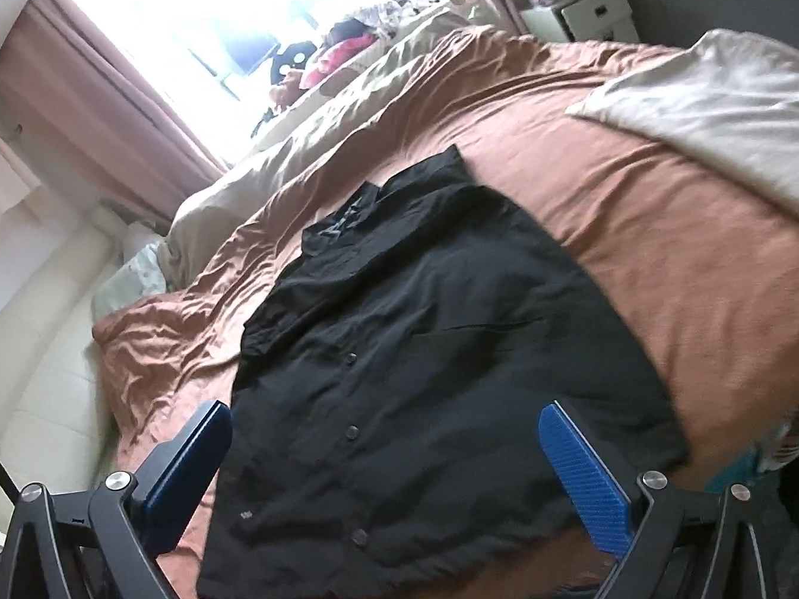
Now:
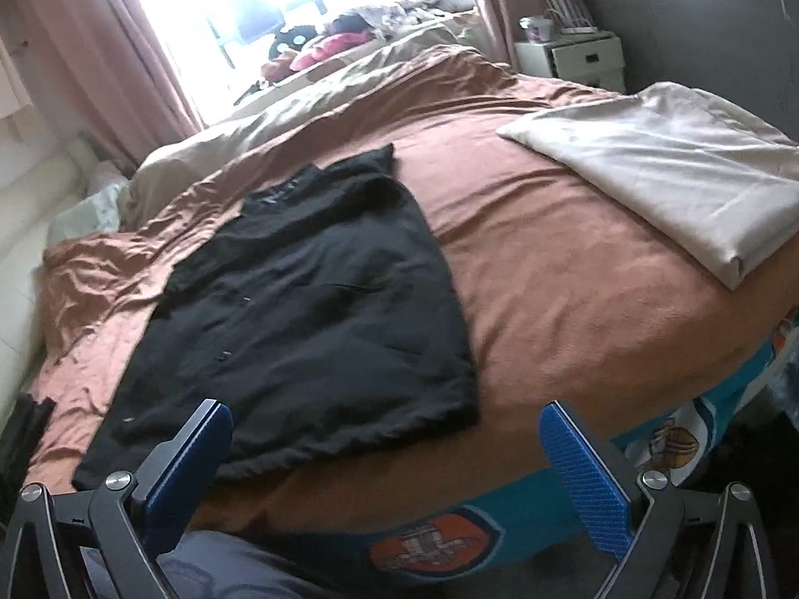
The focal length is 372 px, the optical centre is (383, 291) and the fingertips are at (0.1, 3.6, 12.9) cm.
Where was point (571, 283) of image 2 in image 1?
[725, 280]
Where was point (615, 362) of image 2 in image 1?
[783, 361]
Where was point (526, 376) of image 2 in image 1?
[716, 397]
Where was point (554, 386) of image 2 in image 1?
[740, 401]
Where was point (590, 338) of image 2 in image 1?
[758, 339]
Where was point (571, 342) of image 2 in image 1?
[743, 348]
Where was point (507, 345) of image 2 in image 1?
[687, 365]
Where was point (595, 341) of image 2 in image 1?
[762, 343]
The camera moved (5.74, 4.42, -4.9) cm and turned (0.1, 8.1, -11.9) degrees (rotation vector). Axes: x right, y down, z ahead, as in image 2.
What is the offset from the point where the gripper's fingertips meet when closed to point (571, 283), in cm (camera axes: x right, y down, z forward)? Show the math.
In image 1: (725, 280)
Lens distortion: too large to triangulate
Depth ~ 23.6 cm
Right of the camera ~ 13.1 cm
Down from the camera ~ -0.6 cm
From the fingertips = (right, down, depth) - fingertips = (13.1, -0.6, 23.6) - (0.1, 3.6, 12.9) = (13.0, -4.2, 10.7) cm
Would closing now pinch that exact spot? no
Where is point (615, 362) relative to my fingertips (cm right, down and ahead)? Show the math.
In image 1: (783, 361)
Lens distortion: too large to triangulate
Depth ~ 18.2 cm
Right of the camera ~ 13.5 cm
Down from the camera ~ 4.1 cm
From the fingertips = (right, down, depth) - fingertips = (13.5, 4.1, 18.2) - (0.1, 3.6, 12.9) = (13.4, 0.5, 5.3) cm
Would closing now pinch that exact spot? no
